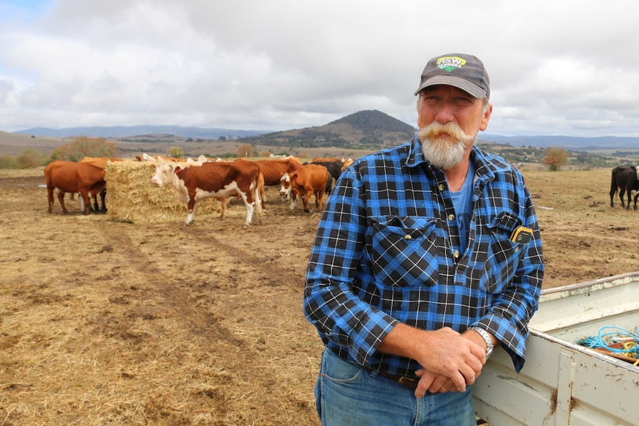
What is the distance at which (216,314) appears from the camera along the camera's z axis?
5.52m

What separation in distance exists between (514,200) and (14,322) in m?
5.45

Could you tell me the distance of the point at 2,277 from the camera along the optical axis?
684 centimetres

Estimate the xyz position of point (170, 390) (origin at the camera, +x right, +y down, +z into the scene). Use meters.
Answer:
(-1.25, 1.49, 3.80)

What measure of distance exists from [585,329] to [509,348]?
5.40ft

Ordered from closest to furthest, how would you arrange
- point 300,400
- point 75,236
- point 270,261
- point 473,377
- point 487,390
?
1. point 473,377
2. point 487,390
3. point 300,400
4. point 270,261
5. point 75,236

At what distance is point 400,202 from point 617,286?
2373 millimetres

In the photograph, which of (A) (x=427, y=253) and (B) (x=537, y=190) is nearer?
(A) (x=427, y=253)

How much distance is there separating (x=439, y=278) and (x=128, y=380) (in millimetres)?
3265

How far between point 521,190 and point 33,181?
2568 cm

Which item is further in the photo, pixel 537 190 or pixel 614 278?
pixel 537 190

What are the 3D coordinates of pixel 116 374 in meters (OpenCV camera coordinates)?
(-1.80, 1.44, 4.02)

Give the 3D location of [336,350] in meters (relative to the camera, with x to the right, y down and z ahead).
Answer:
(0.07, 0.56, 1.84)

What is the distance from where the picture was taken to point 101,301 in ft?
19.3

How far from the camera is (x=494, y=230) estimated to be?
6.20 ft

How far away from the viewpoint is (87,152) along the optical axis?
39406 millimetres

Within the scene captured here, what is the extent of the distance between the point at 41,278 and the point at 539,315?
6833 millimetres

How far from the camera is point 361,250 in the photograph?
1.79 meters

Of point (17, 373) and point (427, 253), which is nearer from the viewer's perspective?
point (427, 253)

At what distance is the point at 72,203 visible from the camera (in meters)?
16.1

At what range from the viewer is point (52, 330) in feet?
16.1

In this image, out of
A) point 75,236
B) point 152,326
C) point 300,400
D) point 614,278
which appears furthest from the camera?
point 75,236

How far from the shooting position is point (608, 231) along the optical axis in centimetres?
1102
